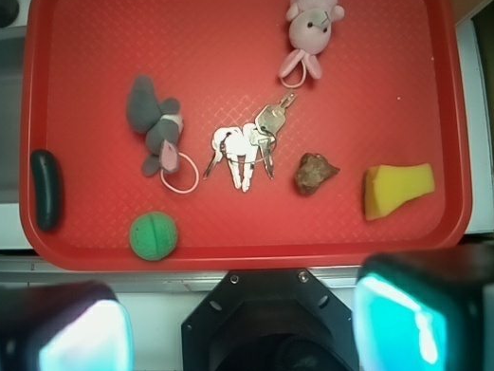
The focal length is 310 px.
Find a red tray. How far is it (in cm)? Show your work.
Position in the image: (242, 14)
Endpoints: (22, 114), (464, 114)
Apparent size = 464 - 22 = 442 px
Physical size ≈ 40.7 cm
Distance from the camera = focal length * physical size / apparent size = 310 * 40.7 / 442 = 28.5 cm
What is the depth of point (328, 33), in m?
0.269
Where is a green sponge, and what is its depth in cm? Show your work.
Position in the image: (397, 190)
Endpoints: (363, 193), (433, 190)
Apparent size = sqrt((433 - 363)^2 + (193 - 190)^2) = 70 px
Physical size ≈ 5.8 cm
Distance from the camera = focal length * physical size / apparent size = 310 * 5.8 / 70 = 25.7 cm
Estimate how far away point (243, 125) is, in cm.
29.1
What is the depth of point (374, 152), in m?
0.292
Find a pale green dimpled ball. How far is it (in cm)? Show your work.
Position in the image: (154, 234)
Endpoints: (154, 212), (154, 260)
Apparent size = 260 - 212 = 48 px
Physical size ≈ 4.0 cm
Distance from the camera = focal length * physical size / apparent size = 310 * 4.0 / 48 = 25.8 cm
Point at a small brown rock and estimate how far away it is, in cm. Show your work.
Position in the image: (316, 172)
Endpoints: (296, 184), (325, 159)
Apparent size = sqrt((325 - 296)^2 + (184 - 159)^2) = 38 px
Physical size ≈ 3.2 cm
Distance from the camera = focal length * physical size / apparent size = 310 * 3.2 / 38 = 26.1 cm
